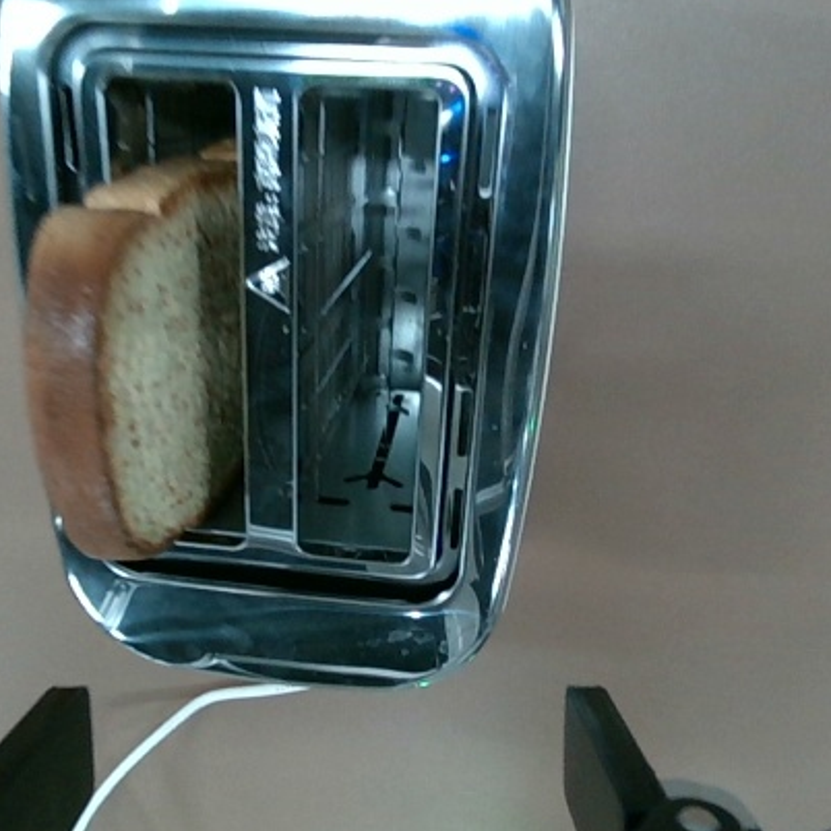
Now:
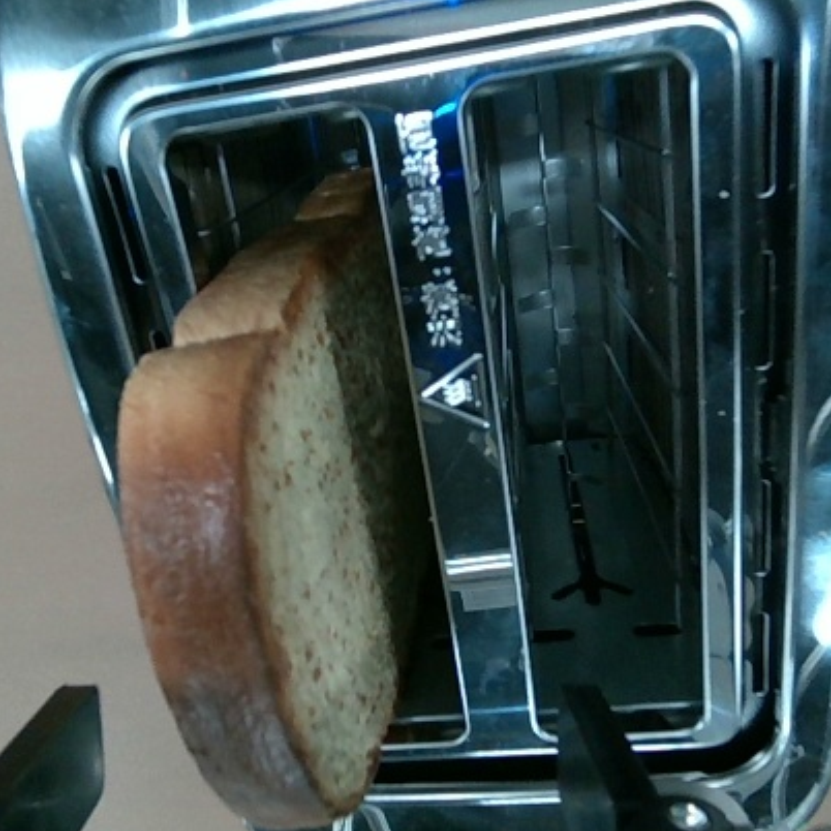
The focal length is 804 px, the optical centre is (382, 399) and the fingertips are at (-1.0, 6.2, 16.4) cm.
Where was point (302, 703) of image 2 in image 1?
[119, 453]
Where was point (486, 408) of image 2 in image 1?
[288, 299]
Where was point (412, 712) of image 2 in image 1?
[211, 527]
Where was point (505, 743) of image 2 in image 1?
[272, 554]
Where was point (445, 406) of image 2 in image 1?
[261, 292]
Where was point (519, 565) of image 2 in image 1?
[298, 420]
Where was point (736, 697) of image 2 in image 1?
[433, 545]
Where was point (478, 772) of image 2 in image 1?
[250, 575]
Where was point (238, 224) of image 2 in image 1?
[154, 149]
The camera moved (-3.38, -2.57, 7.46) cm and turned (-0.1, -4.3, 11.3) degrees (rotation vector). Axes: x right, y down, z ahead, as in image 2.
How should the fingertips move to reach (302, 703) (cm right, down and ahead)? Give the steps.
Same point in image 1: (119, 453)
Lens distortion: small
With the camera's turn undone = (119, 453) rotated by (0.1, 4.3, -11.3) degrees = (199, 494)
Shift in y = 494 - 703 = -209 px
Pixels from centre = 494 - 399 = 95 px
Depth = (focal length × move down - pixels from centre × move ahead) / shift = (804 × (-2.57) - 95 × 7.46) / (-209) = (-2066.28 - 708.7) / (-209) = -2774.98 / (-209) = 13.3 cm
Right of the camera = (x - centre x) × depth / focal length = (302 - 382) × 13.3 / 804 = -1.3 cm
Down from the camera = (y - centre y) × depth / focal length = (703 - 399) × 13.3 / 804 = 5.0 cm
From the fingertips = (right, down, depth) - fingertips = (-1.3, 5.0, 13.3) - (-1.0, 6.2, 16.4) = (-0.3, -1.2, -3.1) cm
Between the fingers? maybe
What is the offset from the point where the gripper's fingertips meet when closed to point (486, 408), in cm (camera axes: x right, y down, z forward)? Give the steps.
Same point in image 1: (288, 299)
Lens distortion: small
With the camera's turn undone = (288, 299) rotated by (0.1, 4.3, -11.3) degrees = (331, 313)
Shift in x = 331 - 486 = -155 px
Pixels from centre = 331 - 382 = -51 px
Depth = (focal length × move right - pixels from centre × move ahead) / shift = (804 × (-3.38) - (-51) × 7.46) / (-155) = (-2717.52 - (-380.46)) / (-155) = -2337.06 / (-155) = 15.1 cm
Right of the camera = (x - centre x) × depth / focal length = (486 - 382) × 15.1 / 804 = 2.0 cm
Down from the camera = (y - centre y) × depth / focal length = (408 - 399) × 15.1 / 804 = 0.2 cm
From the fingertips = (right, down, depth) - fingertips = (2.0, 0.2, 15.1) - (-1.0, 6.2, 16.4) = (3.0, -6.0, -1.3) cm
Between the fingers? no
